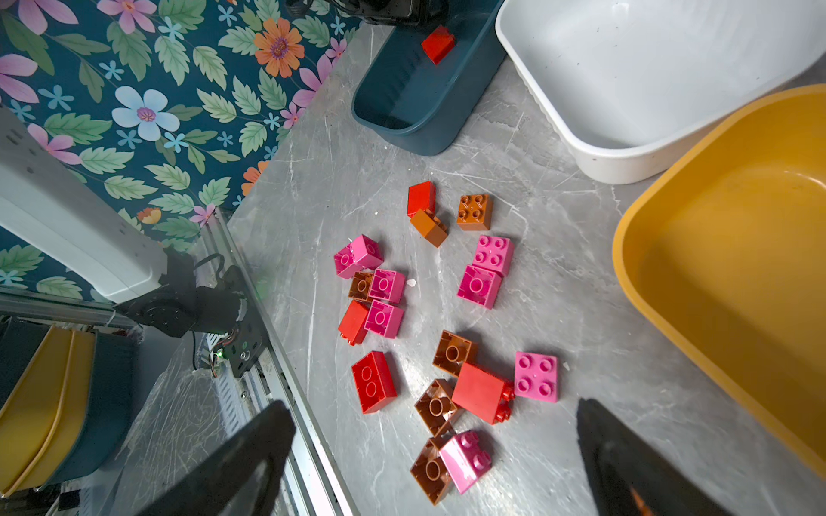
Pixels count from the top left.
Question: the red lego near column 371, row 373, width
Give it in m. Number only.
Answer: 0.04

